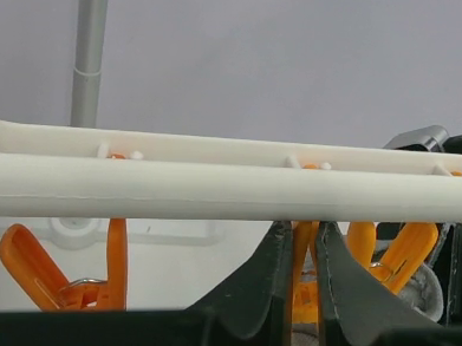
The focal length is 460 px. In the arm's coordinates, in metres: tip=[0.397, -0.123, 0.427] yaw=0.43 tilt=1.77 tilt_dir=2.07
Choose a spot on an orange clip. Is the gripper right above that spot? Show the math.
Orange clip: at (24, 255)
Where the gripper would land: (304, 232)
Error right in the picture ≈ -0.078 m
Error up in the picture ≈ -0.018 m
Picture right, in the arm's axes = (cos(yaw), sin(yaw)) = (cos(0.43), sin(0.43)) = (0.909, 0.417)
Picture up, in the arm's axes = (-sin(yaw), cos(yaw)) = (-0.417, 0.909)
Move = error right × picture right + error up × picture up = -0.078 × (0.909, 0.417) + (-0.018) × (-0.417, 0.909) = (-0.063, -0.049) m
Goal = tip + move = (0.397, -0.123) + (-0.063, -0.049) = (0.334, -0.172) m
Length of the move = √((-0.063)² + (-0.049)²) = 0.080 m
Lined up (within 0.02 m)? 0.080 ≥ 0.02, so no
